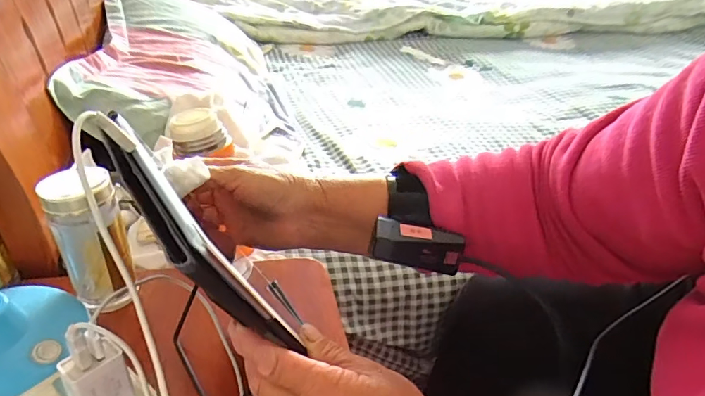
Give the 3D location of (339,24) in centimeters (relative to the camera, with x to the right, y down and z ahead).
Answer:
(-4.0, -48.3, 137.2)

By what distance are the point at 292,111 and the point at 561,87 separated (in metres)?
0.651

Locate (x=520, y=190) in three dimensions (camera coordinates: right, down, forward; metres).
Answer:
(0.127, -0.005, 0.381)

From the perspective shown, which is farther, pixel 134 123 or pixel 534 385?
pixel 134 123

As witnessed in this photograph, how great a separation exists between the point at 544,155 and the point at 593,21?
1305 mm

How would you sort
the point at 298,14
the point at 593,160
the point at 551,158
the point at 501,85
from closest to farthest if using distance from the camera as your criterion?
1. the point at 593,160
2. the point at 551,158
3. the point at 501,85
4. the point at 298,14

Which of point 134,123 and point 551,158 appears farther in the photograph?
point 134,123

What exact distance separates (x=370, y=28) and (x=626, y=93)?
2.128ft

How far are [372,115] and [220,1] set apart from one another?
2.250 ft

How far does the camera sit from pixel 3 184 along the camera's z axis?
1.435 feet

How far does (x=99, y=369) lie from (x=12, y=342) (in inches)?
5.59

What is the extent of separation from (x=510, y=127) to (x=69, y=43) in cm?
81.6

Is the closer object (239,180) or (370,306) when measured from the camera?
(239,180)

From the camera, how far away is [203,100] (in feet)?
2.329

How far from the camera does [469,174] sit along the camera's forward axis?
0.391 m

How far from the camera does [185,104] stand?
703 millimetres

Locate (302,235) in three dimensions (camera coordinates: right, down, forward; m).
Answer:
(-0.042, 0.031, 0.393)

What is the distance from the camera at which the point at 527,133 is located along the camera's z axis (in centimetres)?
98.5

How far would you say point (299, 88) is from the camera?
42.70 inches

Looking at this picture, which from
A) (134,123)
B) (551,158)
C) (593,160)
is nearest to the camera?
(593,160)

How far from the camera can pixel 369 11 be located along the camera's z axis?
1369 mm

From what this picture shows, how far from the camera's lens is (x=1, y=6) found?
1.644ft

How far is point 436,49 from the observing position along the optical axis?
133.3 cm
